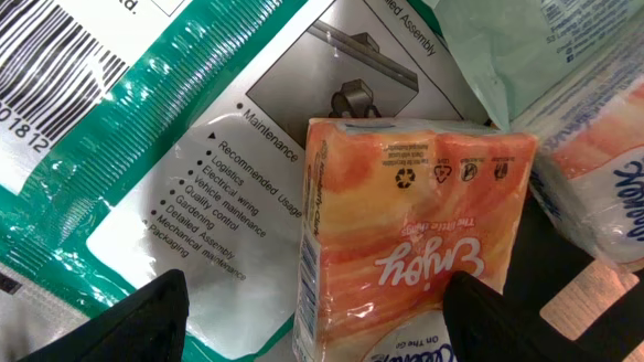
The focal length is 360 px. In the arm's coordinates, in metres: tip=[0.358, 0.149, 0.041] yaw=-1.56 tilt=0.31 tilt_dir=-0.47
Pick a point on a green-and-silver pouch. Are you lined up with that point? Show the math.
Green-and-silver pouch: at (125, 108)
Where the gripper would land: (309, 290)
Error right in the picture ≈ -0.046 m
Error up in the picture ≈ 0.048 m
Picture right, in the arm's axes = (cos(yaw), sin(yaw)) = (cos(-1.56), sin(-1.56)) = (0.011, -1.000)
Picture up, in the arm's axes = (-sin(yaw), cos(yaw)) = (1.000, 0.011)
Move = error right · picture right + error up · picture up = -0.046 · (0.011, -1.000) + 0.048 · (1.000, 0.011) = (0.047, 0.047) m
Goal = tip + move = (0.358, 0.149) + (0.047, 0.047) = (0.405, 0.196) m
Length of the move = √(0.047² + 0.047²) = 0.066 m
Lined up (within 0.02 m)? 0.066 ≥ 0.02, so no
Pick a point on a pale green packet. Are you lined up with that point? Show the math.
Pale green packet: at (530, 31)
Where the gripper would land: (309, 290)
Error right in the picture ≈ 0.051 m
Error up in the picture ≈ 0.066 m
Picture right, in the arm's axes = (cos(yaw), sin(yaw)) = (cos(-1.56), sin(-1.56)) = (0.011, -1.000)
Picture up, in the arm's axes = (-sin(yaw), cos(yaw)) = (1.000, 0.011)
Move = error right · picture right + error up · picture up = 0.051 · (0.011, -1.000) + 0.066 · (1.000, 0.011) = (0.067, -0.050) m
Goal = tip + move = (0.358, 0.149) + (0.067, -0.050) = (0.425, 0.099) m
Length of the move = √(0.067² + (-0.050)²) = 0.084 m
Lined up (within 0.02 m)? 0.084 ≥ 0.02, so no
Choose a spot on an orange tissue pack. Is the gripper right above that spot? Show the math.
Orange tissue pack: at (410, 229)
Where the gripper would land: (309, 290)
Error right in the picture ≈ 0.020 m
Error up in the picture ≈ 0.022 m
Picture right, in the arm's axes = (cos(yaw), sin(yaw)) = (cos(-1.56), sin(-1.56)) = (0.011, -1.000)
Picture up, in the arm's axes = (-sin(yaw), cos(yaw)) = (1.000, 0.011)
Move = error right · picture right + error up · picture up = 0.020 · (0.011, -1.000) + 0.022 · (1.000, 0.011) = (0.022, -0.020) m
Goal = tip + move = (0.358, 0.149) + (0.022, -0.020) = (0.380, 0.129) m
Length of the move = √(0.022² + (-0.020)²) = 0.030 m
Lined up (within 0.02 m)? 0.030 ≥ 0.02, so no
